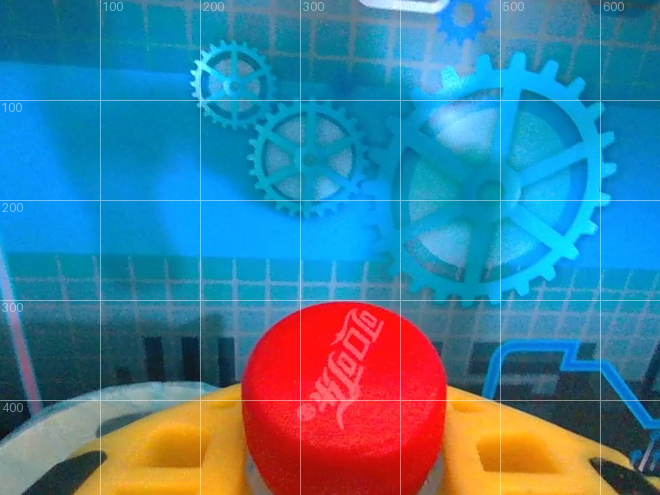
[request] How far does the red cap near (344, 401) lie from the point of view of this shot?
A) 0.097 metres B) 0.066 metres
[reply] B) 0.066 metres
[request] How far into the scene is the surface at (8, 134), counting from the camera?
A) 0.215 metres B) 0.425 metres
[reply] B) 0.425 metres
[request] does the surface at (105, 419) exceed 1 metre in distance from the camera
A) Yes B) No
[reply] B) No
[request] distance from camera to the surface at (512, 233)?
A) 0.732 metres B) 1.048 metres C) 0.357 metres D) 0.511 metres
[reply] D) 0.511 metres
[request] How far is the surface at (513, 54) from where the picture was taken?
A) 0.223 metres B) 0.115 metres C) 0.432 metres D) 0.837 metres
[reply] C) 0.432 metres
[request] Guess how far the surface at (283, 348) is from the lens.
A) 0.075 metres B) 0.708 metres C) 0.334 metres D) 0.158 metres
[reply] A) 0.075 metres
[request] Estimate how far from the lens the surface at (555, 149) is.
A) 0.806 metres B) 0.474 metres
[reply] B) 0.474 metres
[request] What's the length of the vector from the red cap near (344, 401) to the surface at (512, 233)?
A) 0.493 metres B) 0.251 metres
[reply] A) 0.493 metres
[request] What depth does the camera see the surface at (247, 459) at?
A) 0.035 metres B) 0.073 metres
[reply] B) 0.073 metres
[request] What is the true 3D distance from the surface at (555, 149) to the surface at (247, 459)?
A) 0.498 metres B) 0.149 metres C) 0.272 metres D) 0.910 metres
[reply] A) 0.498 metres
